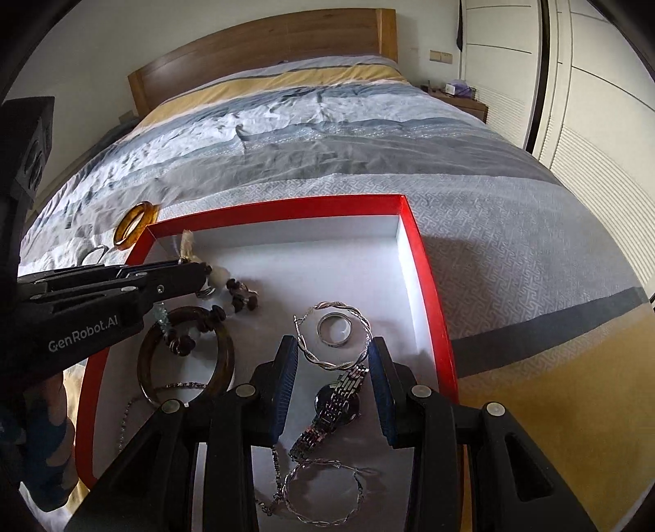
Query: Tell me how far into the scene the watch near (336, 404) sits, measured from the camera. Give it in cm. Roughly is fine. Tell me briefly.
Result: Roughly 11 centimeters from the viewpoint.
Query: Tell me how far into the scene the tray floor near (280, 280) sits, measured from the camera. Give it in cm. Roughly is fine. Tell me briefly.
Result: Roughly 17 centimeters from the viewpoint.
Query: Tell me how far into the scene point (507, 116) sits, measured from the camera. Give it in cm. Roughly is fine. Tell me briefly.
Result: Roughly 91 centimeters from the viewpoint.
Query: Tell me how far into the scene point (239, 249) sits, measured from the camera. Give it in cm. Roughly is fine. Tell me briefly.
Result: Roughly 18 centimeters from the viewpoint.
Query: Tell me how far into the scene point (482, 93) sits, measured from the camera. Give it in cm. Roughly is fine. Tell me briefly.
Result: Roughly 104 centimeters from the viewpoint.
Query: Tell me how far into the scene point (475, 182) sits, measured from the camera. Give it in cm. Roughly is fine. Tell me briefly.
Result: Roughly 23 centimeters from the viewpoint.
